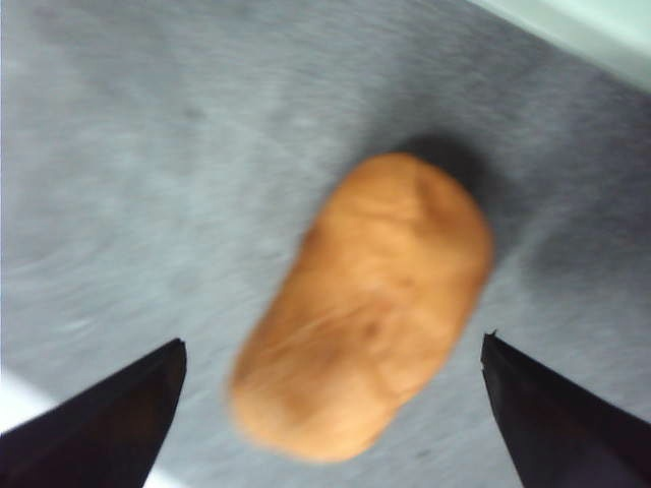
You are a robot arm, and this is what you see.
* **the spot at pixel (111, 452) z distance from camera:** 89 mm
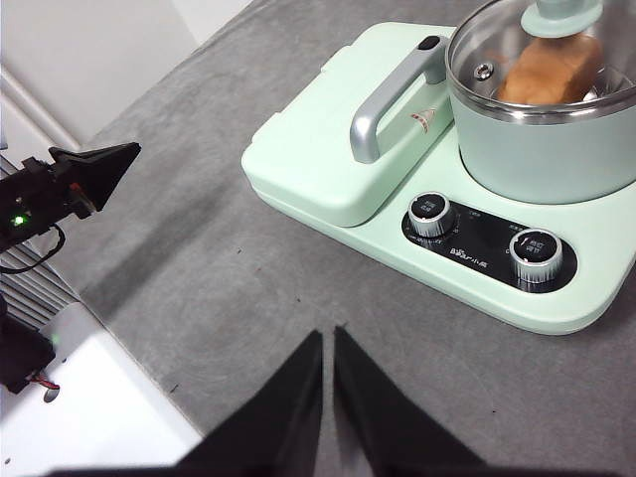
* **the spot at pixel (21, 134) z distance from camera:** 1188 mm
